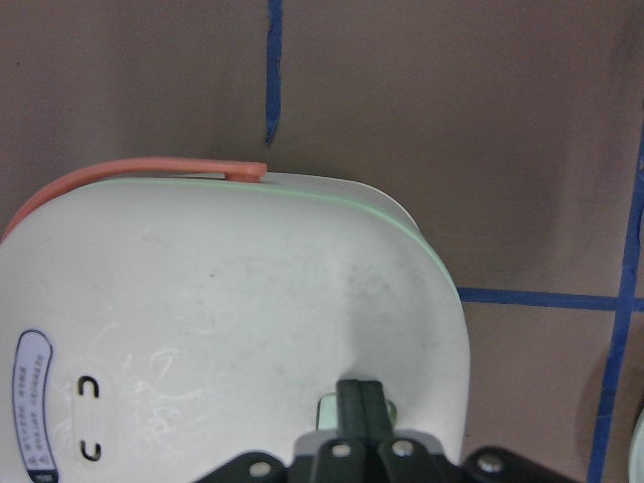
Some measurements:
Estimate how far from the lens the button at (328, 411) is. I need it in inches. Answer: 6.0 inches
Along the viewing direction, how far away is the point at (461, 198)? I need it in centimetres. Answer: 31.6 centimetres
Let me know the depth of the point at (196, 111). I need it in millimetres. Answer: 325 millimetres
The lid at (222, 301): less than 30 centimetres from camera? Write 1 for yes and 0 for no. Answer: 1
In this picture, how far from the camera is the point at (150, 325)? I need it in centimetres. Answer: 15.5 centimetres
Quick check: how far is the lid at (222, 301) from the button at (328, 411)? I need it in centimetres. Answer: 4.9 centimetres
